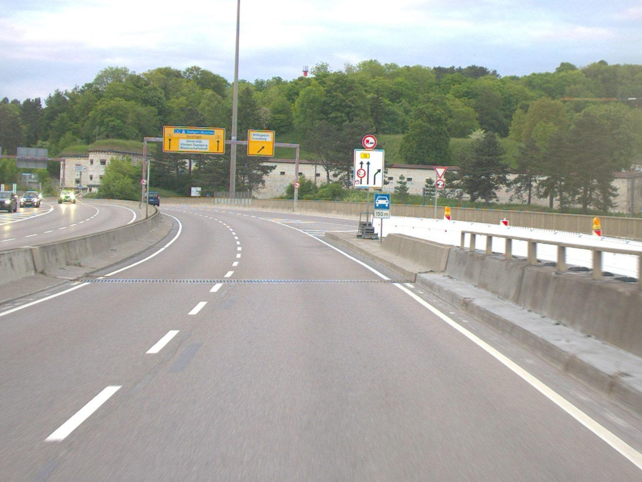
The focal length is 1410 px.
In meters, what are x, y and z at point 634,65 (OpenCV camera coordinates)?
(2.60, -1.44, 11.65)

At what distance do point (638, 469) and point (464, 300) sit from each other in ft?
50.5

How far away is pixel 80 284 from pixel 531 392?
18328mm

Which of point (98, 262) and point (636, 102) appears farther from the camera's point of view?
point (98, 262)

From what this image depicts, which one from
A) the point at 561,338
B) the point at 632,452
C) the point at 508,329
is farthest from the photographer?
the point at 508,329

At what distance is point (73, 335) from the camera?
58.5 feet

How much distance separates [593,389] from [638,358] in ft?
3.57

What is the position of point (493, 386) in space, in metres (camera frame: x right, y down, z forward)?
(1.59, 1.33, 13.02)

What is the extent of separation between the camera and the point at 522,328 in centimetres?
1752

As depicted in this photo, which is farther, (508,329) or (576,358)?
(508,329)

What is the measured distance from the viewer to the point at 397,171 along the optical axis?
5823 centimetres

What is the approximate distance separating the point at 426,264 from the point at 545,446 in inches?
1048

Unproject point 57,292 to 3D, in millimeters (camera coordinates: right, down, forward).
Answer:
(-4965, 963, 26621)

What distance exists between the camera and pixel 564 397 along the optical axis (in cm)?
1198

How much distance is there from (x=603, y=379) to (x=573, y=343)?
9.62ft

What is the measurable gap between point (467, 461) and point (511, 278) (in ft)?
48.5

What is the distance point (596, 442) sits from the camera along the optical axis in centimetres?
959

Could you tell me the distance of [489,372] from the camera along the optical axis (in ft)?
45.8

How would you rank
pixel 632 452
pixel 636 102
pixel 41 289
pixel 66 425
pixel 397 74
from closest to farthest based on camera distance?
pixel 632 452 → pixel 66 425 → pixel 636 102 → pixel 41 289 → pixel 397 74

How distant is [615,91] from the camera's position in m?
11.9

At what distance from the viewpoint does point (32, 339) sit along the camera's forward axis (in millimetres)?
17126

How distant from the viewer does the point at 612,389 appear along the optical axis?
12.0 m

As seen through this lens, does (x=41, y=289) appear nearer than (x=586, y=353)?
No
